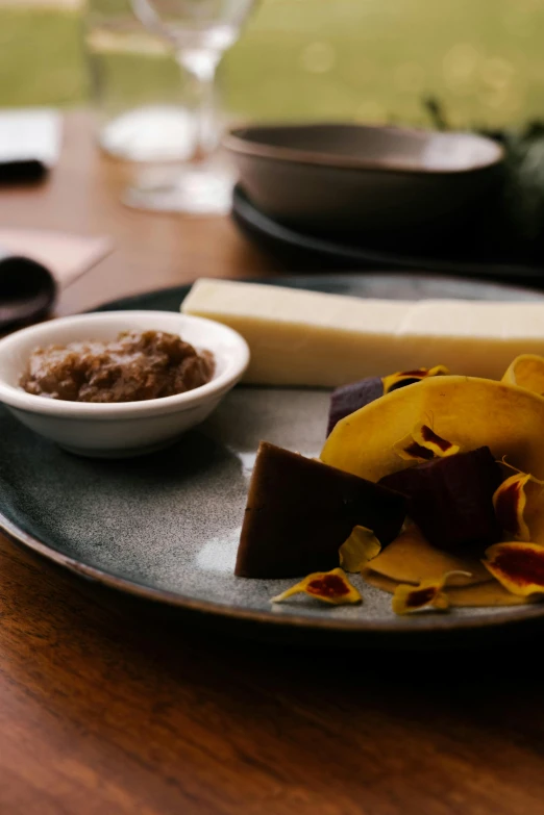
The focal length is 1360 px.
Relative to the camera, the brown sauce in bowl @ (119, 368) is deeper than the brown cube of food @ (307, 515) by 0.059 m.
Relative to the camera, the spot at (290, 189) is deeper than the spot at (401, 443) by 0.222 m.
Relative to the camera, the spot at (497, 601) sits at a depth of 0.351 m.
The spot at (424, 439) sits 0.376 m from the camera.
A straight line from the brown sauce in bowl @ (119, 368) to the brown cube of food @ (307, 515) would be 0.092 m long.
Measured in 3D, the distance from the spot at (424, 439) to the spot at (401, 443) is 0.009 m.
